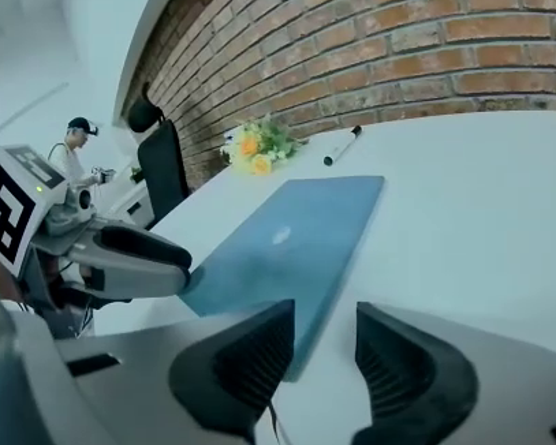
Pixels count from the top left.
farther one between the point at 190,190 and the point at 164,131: point at 190,190
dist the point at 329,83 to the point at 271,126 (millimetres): 248
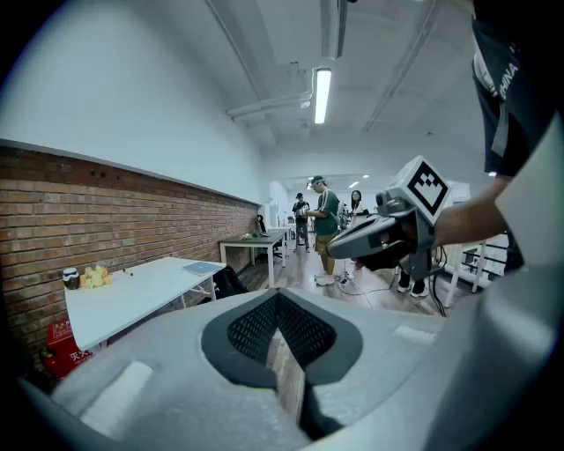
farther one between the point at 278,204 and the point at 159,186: point at 278,204
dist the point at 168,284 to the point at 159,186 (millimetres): 950
